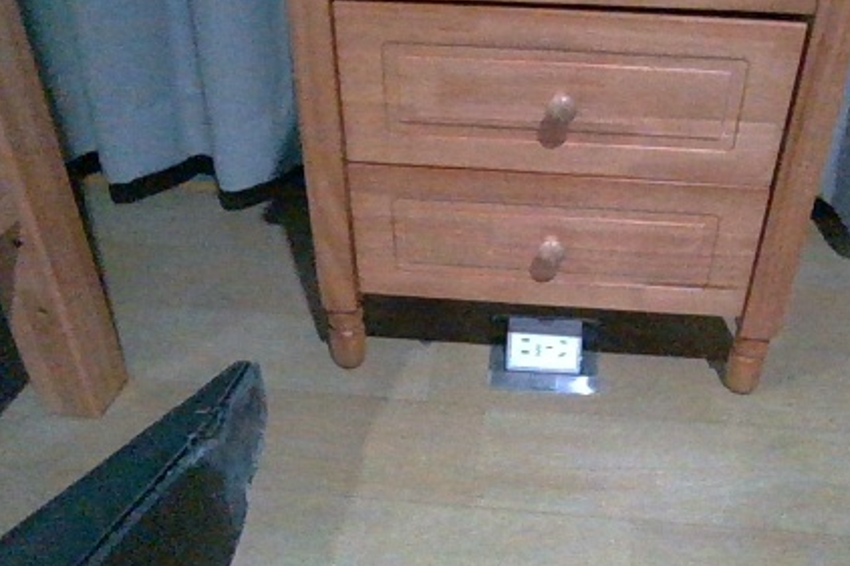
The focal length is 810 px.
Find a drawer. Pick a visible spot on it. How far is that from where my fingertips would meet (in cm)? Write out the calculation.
Where the fingertips would meet: at (579, 398), depth ≈ 10.2 cm
Drawer: at (502, 87), depth ≈ 64.1 cm
Forward = object depth - fingertip depth = 64.1 - 10.2 = 53.9 cm
Right of the fingertips ≈ -1.4 cm
Down from the fingertips ≈ -13.4 cm
Total distance = √(forward² + right² + down²) = √(53.9² + (-1.4)² + (-13.4)²) = 55.6 cm
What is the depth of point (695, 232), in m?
0.699
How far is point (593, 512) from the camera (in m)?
0.708
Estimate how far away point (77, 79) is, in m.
0.962
